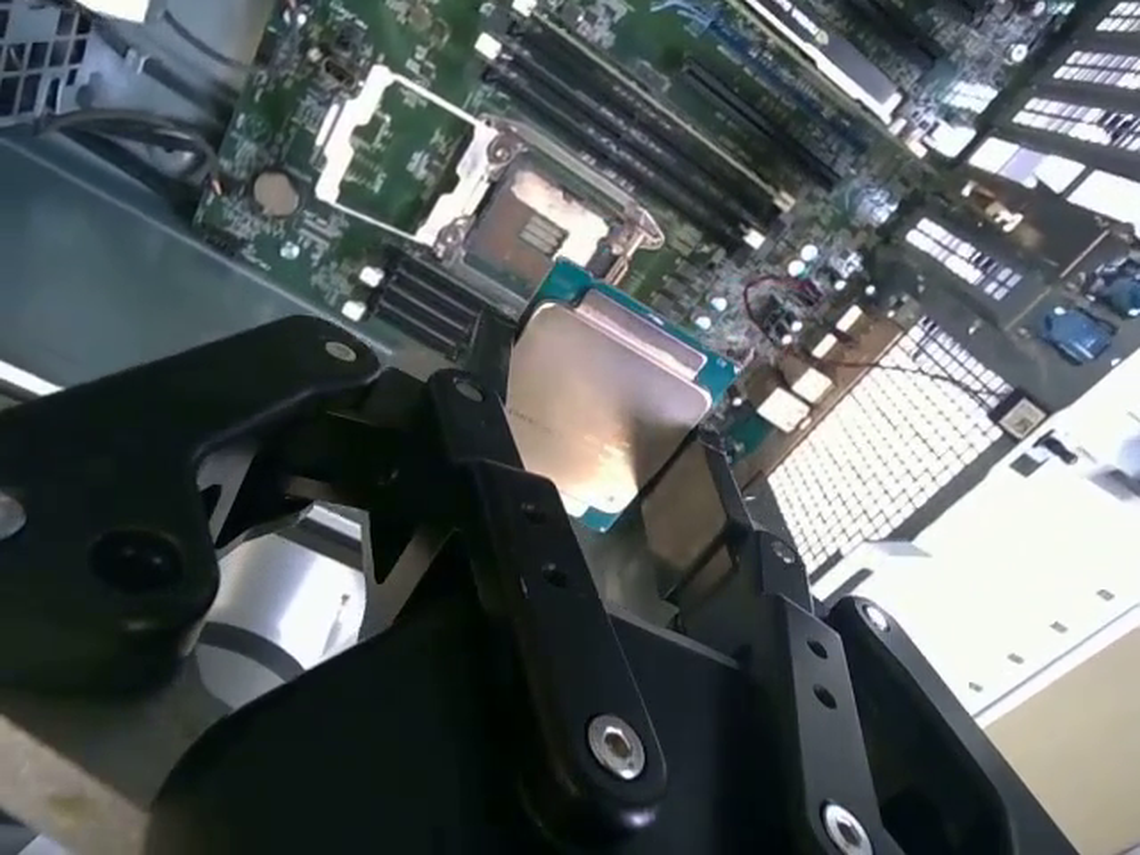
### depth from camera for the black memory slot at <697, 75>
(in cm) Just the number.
30.3

